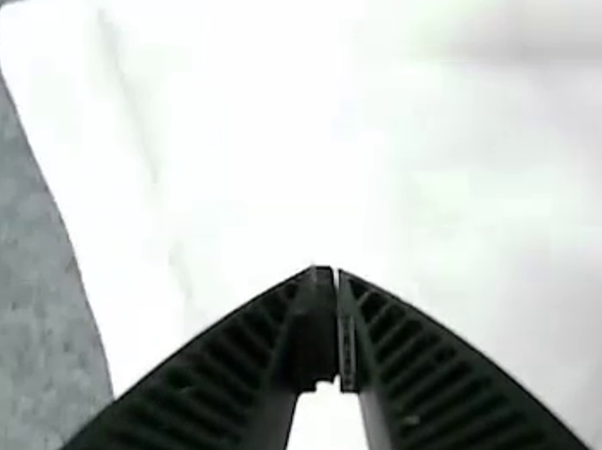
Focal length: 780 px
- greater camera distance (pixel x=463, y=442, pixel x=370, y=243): pixel x=370, y=243
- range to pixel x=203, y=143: 16.7 cm
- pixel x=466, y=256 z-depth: 17.4 cm
